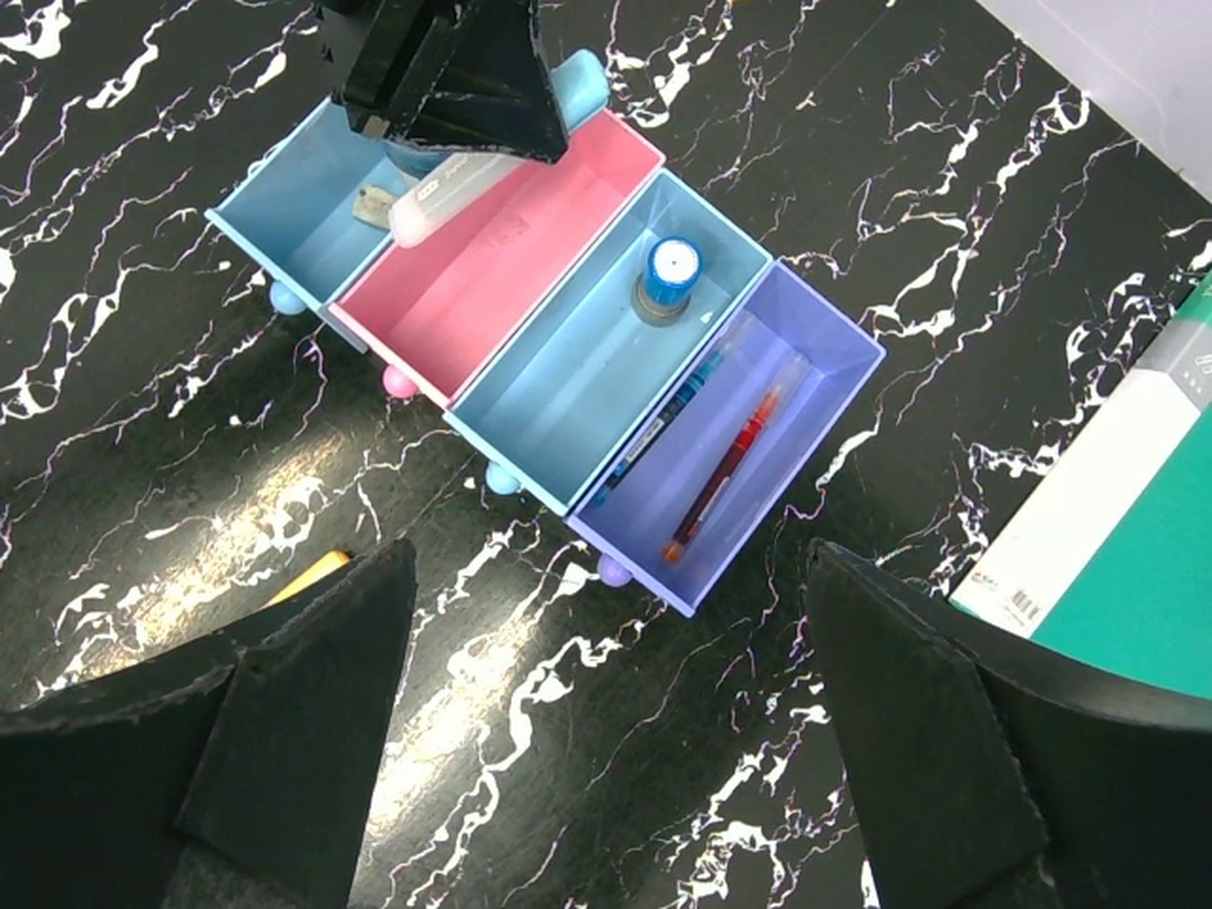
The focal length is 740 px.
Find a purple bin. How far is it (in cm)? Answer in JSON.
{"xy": [633, 525], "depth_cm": 42.0}
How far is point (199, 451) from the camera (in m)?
0.413
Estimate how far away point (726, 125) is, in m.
0.454
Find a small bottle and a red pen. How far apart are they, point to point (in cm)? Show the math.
Small bottle: at (667, 283), depth: about 37.3 cm
Red pen: at (792, 370), depth: about 43.4 cm
Offset in the image plane: about 8.6 cm
Depth offset = 43.4 - 37.3 = 6.1 cm
Total distance = sqrt(offset in the image plane^2 + depth offset^2) = sqrt(8.6^2 + 6.1^2) = 10.5 cm
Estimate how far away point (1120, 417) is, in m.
0.449
